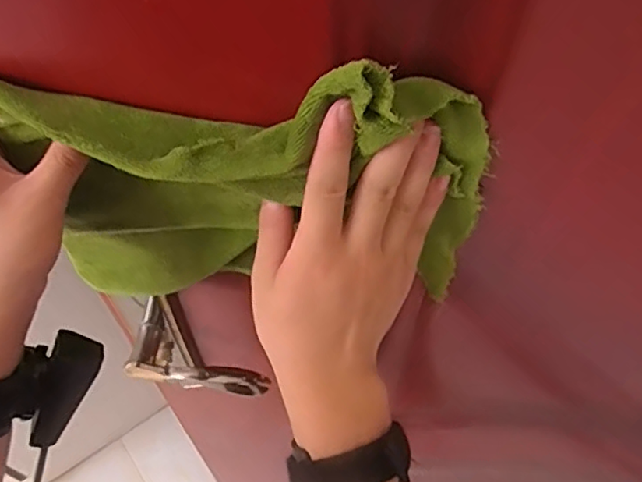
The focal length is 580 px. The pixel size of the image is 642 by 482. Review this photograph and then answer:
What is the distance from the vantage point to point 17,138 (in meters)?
0.314

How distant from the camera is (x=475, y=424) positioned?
0.627m

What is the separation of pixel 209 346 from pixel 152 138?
28.3cm

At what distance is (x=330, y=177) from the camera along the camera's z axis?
0.279 metres

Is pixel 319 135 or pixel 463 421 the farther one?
pixel 463 421

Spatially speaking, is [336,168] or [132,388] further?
[132,388]

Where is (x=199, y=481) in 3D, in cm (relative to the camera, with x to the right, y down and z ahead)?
(-28.9, 57.3, 138.7)

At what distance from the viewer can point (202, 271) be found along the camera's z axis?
1.305 feet

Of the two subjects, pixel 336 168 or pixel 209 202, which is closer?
pixel 336 168

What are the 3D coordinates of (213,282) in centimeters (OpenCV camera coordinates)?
(-9.1, 3.5, 49.0)

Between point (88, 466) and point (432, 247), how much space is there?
1.336m

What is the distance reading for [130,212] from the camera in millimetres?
363

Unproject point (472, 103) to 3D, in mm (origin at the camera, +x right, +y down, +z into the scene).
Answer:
(67, -61, 261)

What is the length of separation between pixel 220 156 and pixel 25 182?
4.30 inches

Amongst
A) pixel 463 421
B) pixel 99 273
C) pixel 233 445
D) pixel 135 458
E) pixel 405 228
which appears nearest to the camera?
pixel 405 228

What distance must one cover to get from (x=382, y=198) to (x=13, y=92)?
7.51 inches

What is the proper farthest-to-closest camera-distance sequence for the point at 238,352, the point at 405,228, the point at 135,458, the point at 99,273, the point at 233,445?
the point at 135,458
the point at 233,445
the point at 238,352
the point at 99,273
the point at 405,228

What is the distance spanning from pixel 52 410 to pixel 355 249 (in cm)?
22.4

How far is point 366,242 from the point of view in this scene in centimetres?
29.8

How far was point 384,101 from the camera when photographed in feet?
0.805

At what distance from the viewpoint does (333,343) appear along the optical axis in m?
0.313

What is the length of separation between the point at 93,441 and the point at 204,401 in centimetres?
37.3

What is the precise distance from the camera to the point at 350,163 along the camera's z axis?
0.285 metres
